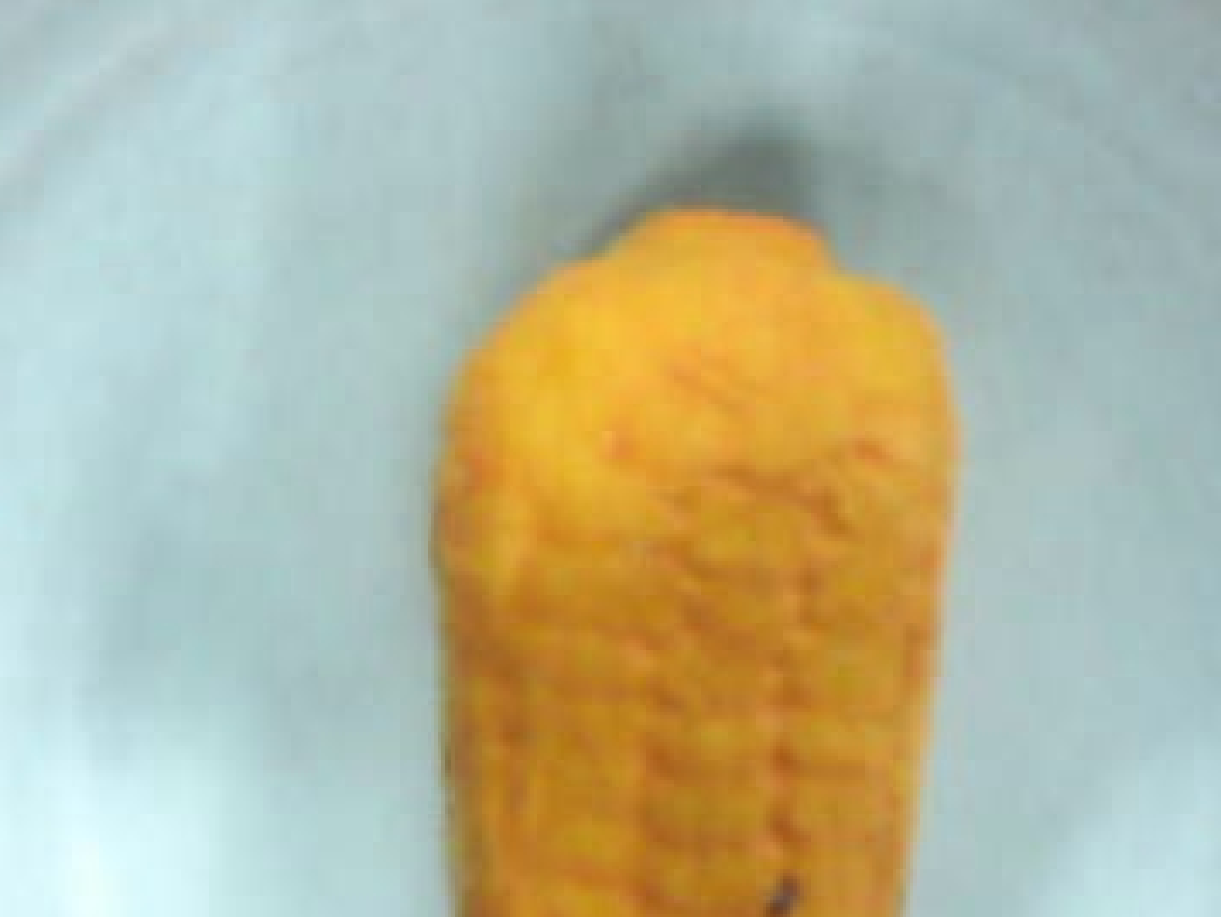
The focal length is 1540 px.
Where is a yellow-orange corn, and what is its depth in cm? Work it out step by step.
Pixel: (702, 439)
Edge pixels: (453, 855), (904, 855)
Apparent span = 904 − 453 = 451 px
True span ≈ 2.9 cm
Depth = focal length × true span / apparent span = 1540 × 2.9 / 451 = 9.9 cm
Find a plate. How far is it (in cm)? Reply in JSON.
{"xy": [49, 217], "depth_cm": 12.3}
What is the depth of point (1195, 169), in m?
0.13
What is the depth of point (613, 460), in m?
0.10
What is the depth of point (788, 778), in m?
0.10
